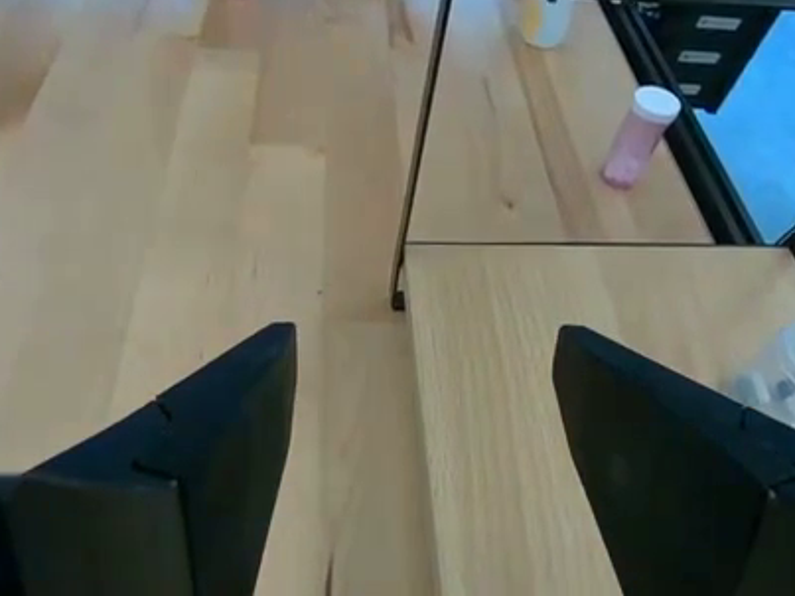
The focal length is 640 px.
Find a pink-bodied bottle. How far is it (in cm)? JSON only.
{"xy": [655, 105], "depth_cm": 36.4}
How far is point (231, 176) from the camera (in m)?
0.38
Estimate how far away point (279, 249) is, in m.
0.35
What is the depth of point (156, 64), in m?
0.45
